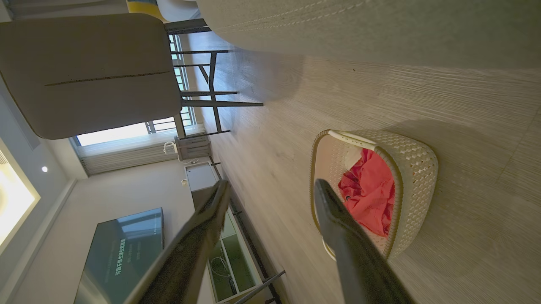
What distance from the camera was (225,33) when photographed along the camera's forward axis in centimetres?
37.6

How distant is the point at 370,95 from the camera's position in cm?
49.0

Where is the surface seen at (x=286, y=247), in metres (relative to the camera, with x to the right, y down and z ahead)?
(0.110, 0.607, 1.245)

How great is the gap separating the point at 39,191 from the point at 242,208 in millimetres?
2673

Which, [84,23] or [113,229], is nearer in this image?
[84,23]

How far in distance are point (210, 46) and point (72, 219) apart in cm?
266.0

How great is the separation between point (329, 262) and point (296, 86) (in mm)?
714

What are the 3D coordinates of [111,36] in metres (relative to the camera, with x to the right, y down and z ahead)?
(-0.575, -0.411, 0.735)

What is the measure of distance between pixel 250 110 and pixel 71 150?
322.5cm

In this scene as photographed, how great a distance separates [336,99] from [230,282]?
1697 millimetres

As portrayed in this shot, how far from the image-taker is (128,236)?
2.067 metres

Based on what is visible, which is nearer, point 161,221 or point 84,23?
point 84,23

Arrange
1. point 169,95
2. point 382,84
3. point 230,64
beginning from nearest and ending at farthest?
point 382,84 < point 169,95 < point 230,64

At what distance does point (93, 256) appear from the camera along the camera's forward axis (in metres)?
1.882

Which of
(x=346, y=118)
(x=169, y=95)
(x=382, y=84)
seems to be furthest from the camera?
(x=169, y=95)

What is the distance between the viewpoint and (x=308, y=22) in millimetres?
161

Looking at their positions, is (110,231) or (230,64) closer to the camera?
(230,64)

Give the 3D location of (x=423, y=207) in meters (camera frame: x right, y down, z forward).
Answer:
(0.282, 0.107, 0.364)

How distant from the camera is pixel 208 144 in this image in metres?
3.192

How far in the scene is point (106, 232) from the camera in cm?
213.5

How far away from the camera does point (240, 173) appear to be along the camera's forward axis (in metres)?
1.931

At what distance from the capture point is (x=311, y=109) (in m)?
0.719

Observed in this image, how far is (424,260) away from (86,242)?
294.9 cm
